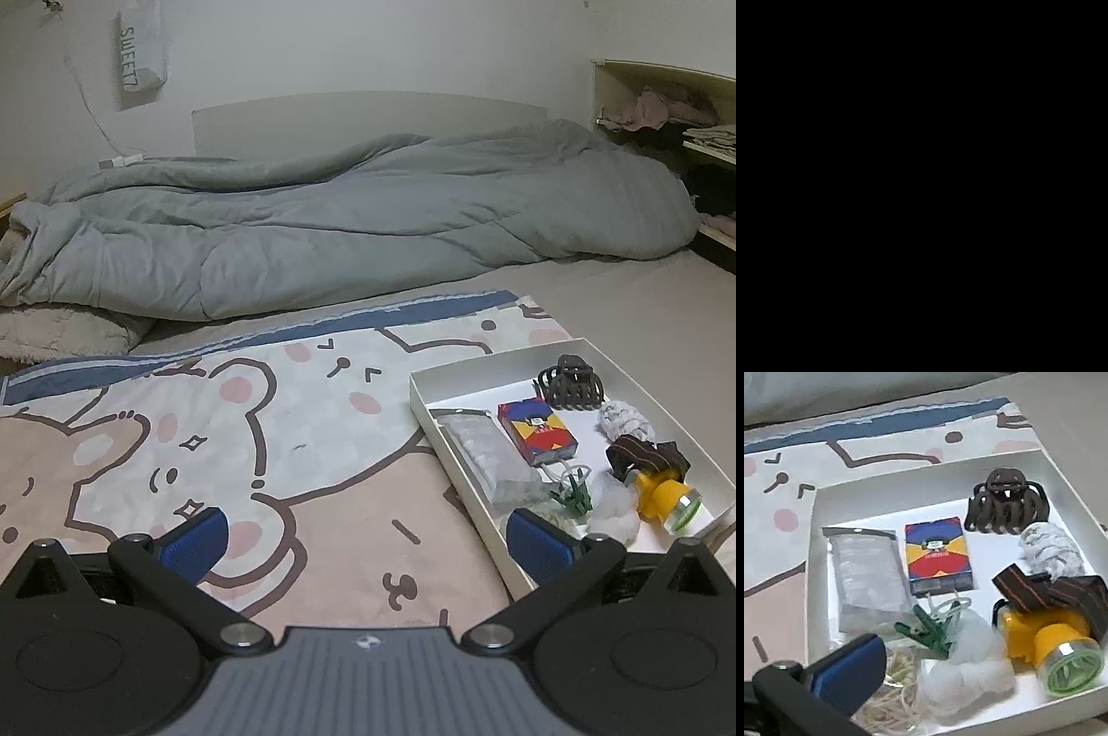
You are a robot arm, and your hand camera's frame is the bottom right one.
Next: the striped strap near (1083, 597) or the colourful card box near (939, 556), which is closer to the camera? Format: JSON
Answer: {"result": "striped strap"}
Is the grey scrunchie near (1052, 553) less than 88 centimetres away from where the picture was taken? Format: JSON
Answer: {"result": true}
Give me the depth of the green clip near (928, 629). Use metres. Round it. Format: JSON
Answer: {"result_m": 0.38}
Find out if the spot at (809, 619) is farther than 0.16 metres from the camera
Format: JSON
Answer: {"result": true}
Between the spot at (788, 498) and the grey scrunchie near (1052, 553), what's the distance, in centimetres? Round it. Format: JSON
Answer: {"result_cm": 35}
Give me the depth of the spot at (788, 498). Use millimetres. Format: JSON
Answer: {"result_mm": 598}
